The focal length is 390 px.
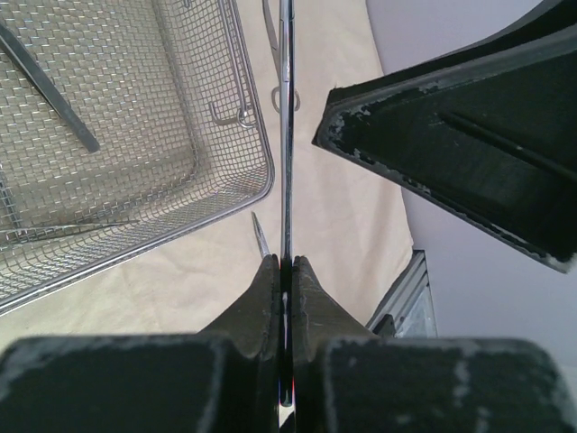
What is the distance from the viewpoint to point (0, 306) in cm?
16.9

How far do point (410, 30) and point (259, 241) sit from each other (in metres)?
0.508

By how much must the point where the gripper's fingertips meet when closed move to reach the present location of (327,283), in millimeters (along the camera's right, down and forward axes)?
(51, 69, 352)

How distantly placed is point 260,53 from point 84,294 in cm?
29.7

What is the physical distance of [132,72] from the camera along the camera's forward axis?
0.297 meters

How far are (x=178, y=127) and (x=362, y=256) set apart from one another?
1.164 ft

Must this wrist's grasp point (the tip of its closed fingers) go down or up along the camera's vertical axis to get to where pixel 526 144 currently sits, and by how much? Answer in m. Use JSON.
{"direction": "up", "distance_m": 0.039}

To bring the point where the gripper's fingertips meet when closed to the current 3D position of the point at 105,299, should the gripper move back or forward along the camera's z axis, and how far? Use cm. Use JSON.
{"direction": "forward", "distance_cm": 12.2}

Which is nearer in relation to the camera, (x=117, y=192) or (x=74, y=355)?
(x=74, y=355)

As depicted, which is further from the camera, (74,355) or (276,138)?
(276,138)

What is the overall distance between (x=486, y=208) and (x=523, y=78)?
3.8cm

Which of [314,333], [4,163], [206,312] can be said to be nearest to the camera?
[314,333]

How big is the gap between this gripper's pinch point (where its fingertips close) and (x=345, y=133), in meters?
0.057

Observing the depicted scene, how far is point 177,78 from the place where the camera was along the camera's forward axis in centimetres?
33.0

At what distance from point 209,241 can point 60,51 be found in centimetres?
18.0

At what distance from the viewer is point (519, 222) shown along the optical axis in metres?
0.117

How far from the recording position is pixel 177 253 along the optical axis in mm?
321

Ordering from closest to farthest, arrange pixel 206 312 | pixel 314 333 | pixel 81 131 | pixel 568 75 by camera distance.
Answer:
pixel 314 333 → pixel 568 75 → pixel 81 131 → pixel 206 312

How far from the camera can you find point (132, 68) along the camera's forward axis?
29.7 centimetres

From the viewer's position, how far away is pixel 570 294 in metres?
0.685

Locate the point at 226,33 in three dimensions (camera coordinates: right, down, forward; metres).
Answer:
(-0.047, -0.140, 0.298)

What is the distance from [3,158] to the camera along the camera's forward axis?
0.228 metres

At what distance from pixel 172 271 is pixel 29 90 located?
159mm

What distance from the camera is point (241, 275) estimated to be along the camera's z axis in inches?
14.96

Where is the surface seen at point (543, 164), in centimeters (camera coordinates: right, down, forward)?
(7.3, -1.5, 11.0)

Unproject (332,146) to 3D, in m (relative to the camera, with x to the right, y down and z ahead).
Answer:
(0.014, -0.021, 0.119)

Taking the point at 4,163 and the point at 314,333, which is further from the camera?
the point at 4,163
